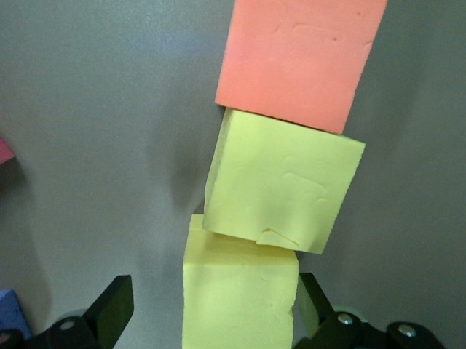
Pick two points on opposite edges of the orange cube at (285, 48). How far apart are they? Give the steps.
Physical size ~ 5.8 cm
Endpoints: (228, 34), (363, 67)
Size in the image = sqrt((363 - 228)**2 + (67 - 34)**2) = 139 px
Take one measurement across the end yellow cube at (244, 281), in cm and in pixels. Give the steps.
Physical size ~ 5.7 cm
Endpoints: (182, 281), (297, 282)
Size in the image = sqrt((297 - 182)**2 + (282 - 281)**2) = 115 px
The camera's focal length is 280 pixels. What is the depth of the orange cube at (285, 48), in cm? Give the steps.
Depth = focal length * physical size / size in the image = 280 * 5.8 / 139 = 11.7 cm
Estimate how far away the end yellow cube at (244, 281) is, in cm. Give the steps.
Depth = focal length * physical size / size in the image = 280 * 5.7 / 115 = 13.9 cm
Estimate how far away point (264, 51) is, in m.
0.12
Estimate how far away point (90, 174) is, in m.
0.18
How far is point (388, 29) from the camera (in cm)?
16.8
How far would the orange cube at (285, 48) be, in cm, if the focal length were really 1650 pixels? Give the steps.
Depth = focal length * physical size / size in the image = 1650 * 5.8 / 139 = 68.8 cm
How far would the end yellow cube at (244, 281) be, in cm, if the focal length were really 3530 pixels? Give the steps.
Depth = focal length * physical size / size in the image = 3530 * 5.7 / 115 = 175.0 cm
